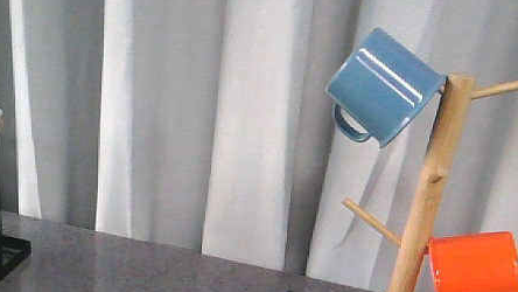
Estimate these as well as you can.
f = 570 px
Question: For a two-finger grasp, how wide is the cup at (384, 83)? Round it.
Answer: Around 7 cm, I'd say.

